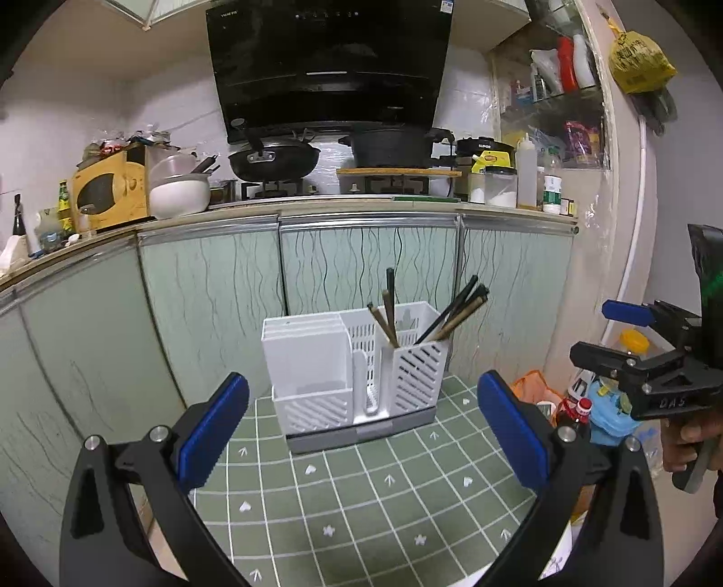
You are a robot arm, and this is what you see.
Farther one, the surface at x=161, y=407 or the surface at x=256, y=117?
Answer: the surface at x=256, y=117
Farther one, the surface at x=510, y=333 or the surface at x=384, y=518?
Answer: the surface at x=510, y=333
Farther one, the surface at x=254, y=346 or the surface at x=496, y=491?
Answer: the surface at x=254, y=346
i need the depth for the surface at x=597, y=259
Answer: roughly 23.6 inches
